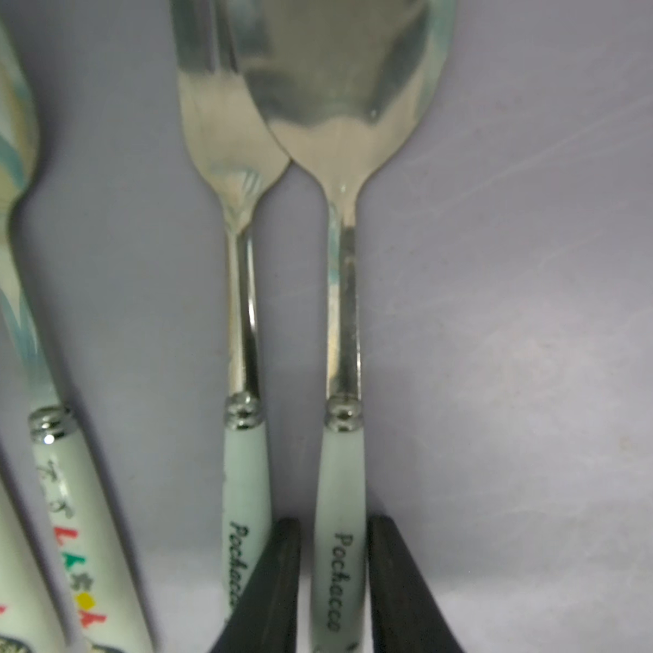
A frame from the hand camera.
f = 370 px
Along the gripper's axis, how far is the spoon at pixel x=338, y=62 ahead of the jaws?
1.6 cm.
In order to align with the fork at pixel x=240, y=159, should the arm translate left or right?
Left.
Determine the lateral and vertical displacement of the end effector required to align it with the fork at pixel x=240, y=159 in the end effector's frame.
Left by 1.8 cm and up by 8.3 cm.
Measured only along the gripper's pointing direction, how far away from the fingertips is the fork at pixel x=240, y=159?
1.6 cm.
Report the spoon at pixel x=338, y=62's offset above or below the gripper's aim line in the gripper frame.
Up by 9.8 cm.
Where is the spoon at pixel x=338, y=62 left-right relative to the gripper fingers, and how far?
Right by 0.1 cm.
